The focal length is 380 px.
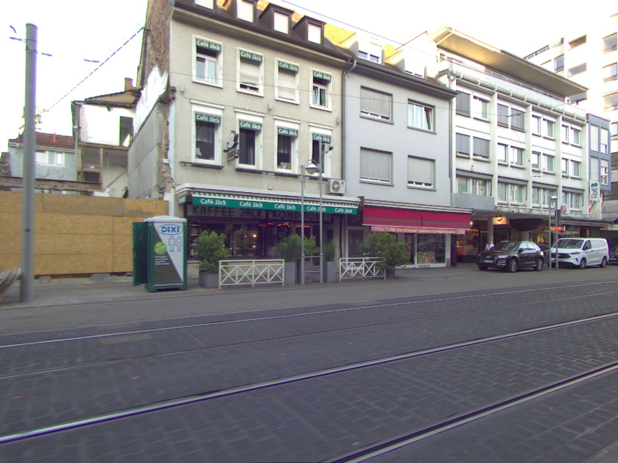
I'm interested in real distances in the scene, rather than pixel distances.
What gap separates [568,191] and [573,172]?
1590mm

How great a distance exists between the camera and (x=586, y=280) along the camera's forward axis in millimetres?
13280

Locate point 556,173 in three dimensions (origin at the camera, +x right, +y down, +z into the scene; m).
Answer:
(20.94, -4.59, 31.74)

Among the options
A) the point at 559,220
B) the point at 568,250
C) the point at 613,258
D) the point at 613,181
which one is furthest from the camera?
the point at 613,181

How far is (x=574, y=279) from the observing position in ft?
44.8

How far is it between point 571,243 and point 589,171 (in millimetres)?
14894

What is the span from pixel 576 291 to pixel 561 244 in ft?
55.6

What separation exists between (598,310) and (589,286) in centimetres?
446

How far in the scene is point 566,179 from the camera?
33.3 m

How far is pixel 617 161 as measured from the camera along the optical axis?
42848 millimetres

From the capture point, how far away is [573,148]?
34.0m

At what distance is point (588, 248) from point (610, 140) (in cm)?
2586

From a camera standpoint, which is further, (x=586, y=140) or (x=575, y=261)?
(x=586, y=140)

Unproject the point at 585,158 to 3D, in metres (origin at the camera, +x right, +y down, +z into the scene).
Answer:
(25.35, -6.22, 34.45)

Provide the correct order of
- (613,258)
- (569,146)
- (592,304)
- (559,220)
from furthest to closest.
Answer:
(569,146) > (559,220) > (613,258) > (592,304)

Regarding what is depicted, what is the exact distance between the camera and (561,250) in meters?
24.5

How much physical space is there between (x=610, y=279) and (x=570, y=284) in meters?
3.06

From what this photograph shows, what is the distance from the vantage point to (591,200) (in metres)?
37.5

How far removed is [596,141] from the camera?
3562 cm

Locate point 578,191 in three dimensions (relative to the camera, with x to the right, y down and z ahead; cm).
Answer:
(2467, -342, 3443)

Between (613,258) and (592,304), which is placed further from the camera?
(613,258)

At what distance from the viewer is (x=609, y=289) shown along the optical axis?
35.6 feet
